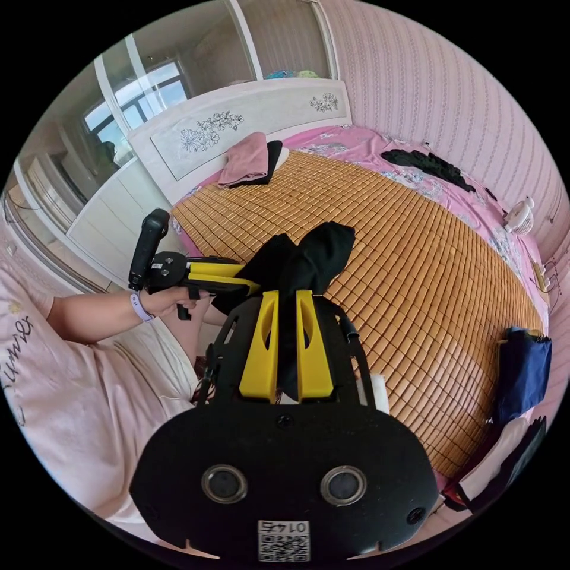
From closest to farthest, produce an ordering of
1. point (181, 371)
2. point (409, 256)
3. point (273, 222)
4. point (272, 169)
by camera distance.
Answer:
point (181, 371), point (409, 256), point (273, 222), point (272, 169)

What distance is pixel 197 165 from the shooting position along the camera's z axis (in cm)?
85.3

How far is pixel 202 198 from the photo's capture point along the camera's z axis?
844 millimetres

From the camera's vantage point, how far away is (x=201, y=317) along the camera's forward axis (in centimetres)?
56.2

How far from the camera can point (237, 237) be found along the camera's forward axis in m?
0.615

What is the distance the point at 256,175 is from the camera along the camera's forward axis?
29.88 inches

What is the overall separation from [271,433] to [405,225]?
0.743 m

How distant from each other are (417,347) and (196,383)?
625mm

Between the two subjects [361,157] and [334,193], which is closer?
[334,193]

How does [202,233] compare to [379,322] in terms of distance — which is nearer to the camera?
[379,322]

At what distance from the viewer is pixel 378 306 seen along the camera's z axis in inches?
16.49

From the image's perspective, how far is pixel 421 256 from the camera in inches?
18.16

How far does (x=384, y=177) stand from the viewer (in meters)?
0.698

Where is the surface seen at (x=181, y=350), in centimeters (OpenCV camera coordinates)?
(-30.8, 17.7, 41.3)

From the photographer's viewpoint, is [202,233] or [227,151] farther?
[227,151]

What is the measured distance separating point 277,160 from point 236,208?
0.431 m

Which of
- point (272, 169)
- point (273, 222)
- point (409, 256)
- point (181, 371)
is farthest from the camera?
point (272, 169)

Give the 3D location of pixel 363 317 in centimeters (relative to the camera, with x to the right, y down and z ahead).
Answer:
(20.5, 7.2, 41.2)

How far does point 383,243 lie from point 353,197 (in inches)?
11.00

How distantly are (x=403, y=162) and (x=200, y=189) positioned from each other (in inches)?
54.92

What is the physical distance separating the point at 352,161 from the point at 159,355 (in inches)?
51.74

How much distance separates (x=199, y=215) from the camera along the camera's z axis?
75.4 centimetres

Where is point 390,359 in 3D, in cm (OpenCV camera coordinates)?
(26.3, 17.5, 35.1)
